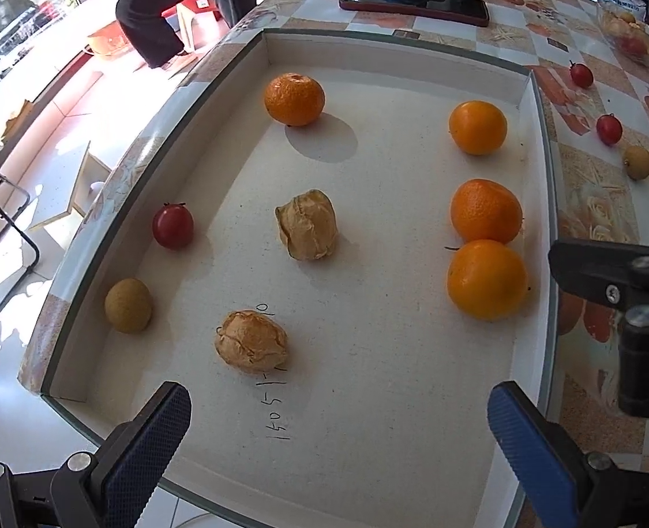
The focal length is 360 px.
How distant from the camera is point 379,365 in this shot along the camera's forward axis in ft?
0.48

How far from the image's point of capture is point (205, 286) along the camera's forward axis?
0.560 feet

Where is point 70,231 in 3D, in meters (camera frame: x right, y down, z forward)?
(-0.731, -0.104, 0.826)

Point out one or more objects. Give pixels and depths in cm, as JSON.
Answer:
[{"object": "red cherry tomato", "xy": [172, 226], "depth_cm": 17.0}, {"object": "brown round fruit", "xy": [128, 305], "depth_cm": 14.9}, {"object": "white tray", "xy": [540, 213], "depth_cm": 15.1}]

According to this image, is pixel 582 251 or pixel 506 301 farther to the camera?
pixel 506 301

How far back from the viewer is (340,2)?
303mm

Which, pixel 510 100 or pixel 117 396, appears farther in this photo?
pixel 510 100

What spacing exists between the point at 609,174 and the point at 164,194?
0.29 m

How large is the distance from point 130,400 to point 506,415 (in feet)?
0.54

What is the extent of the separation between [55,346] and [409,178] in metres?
0.20

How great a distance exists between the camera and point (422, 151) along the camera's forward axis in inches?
7.86

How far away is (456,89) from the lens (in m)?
0.23

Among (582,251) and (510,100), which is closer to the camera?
(582,251)

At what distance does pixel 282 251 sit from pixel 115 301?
8.6 centimetres

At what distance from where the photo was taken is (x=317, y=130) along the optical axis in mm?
214

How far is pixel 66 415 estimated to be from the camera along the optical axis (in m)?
0.12

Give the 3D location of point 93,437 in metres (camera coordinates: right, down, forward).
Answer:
(-0.097, 0.070, 0.112)

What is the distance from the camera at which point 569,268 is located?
91mm
